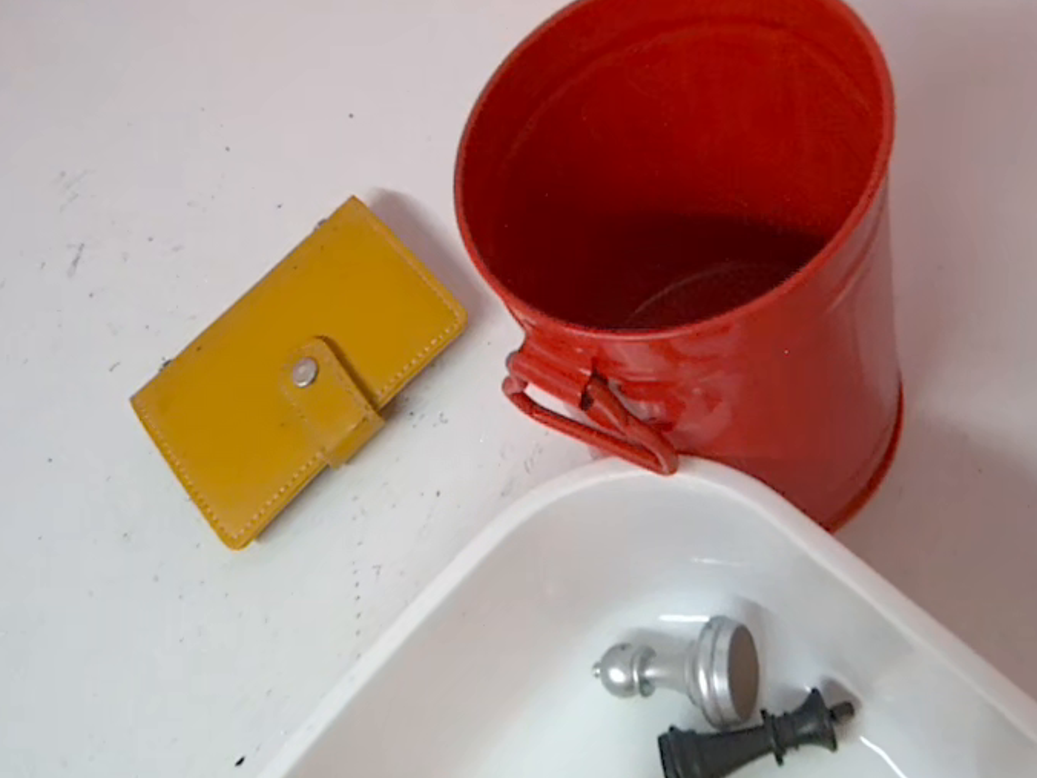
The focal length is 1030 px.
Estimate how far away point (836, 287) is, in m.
0.204
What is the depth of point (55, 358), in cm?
41.4
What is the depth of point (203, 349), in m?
0.368
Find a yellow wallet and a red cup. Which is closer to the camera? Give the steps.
Yellow wallet: at (261, 408), depth ~ 34.9 cm
Red cup: at (671, 191), depth ~ 28.5 cm
Comparison: 28.5 < 34.9
Closer to the camera: red cup
